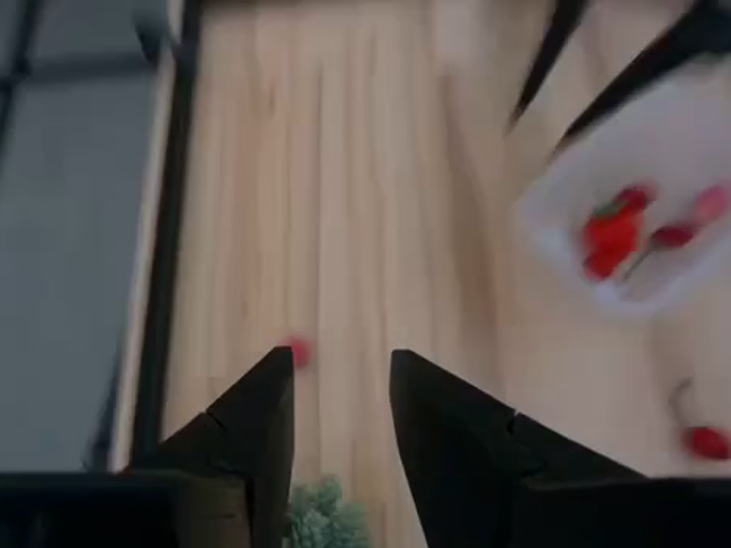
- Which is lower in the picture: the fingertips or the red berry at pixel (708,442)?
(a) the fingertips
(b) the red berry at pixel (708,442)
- b
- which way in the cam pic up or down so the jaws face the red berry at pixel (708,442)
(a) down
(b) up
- a
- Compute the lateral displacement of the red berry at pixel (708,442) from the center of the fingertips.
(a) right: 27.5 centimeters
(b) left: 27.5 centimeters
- a
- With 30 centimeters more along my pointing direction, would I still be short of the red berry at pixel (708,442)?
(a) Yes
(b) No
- b
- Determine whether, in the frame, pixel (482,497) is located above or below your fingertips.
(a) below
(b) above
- a
